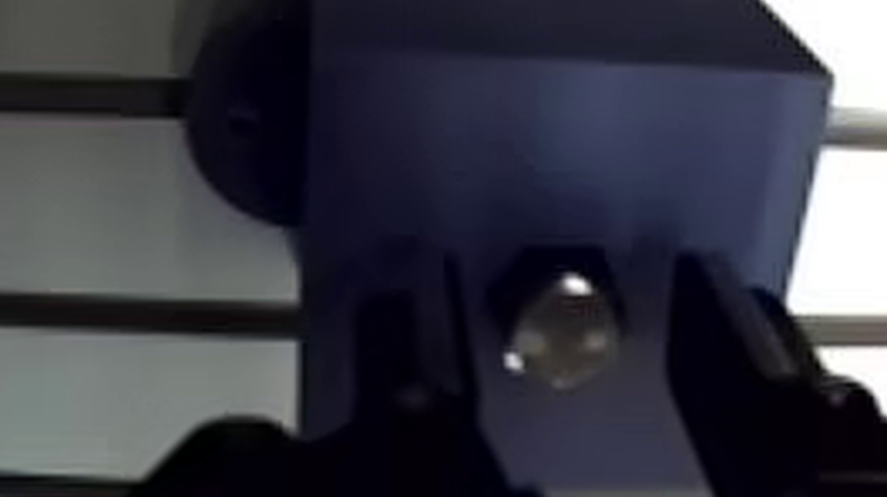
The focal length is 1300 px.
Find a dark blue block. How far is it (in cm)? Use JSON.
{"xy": [566, 92], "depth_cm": 17.4}
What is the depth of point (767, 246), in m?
0.184
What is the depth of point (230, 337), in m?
0.274
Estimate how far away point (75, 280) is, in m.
0.267
